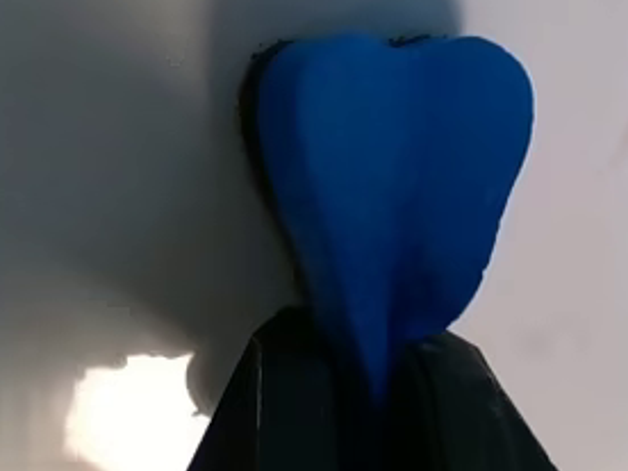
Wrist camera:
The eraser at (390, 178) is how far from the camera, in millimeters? 109 mm
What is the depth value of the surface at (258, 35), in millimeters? 110 mm
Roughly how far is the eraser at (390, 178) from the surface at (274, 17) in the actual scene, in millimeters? 24 mm
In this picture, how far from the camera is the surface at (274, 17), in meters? 0.110 m
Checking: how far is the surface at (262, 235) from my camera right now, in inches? 4.8 in
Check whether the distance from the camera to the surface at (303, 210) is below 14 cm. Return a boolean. true
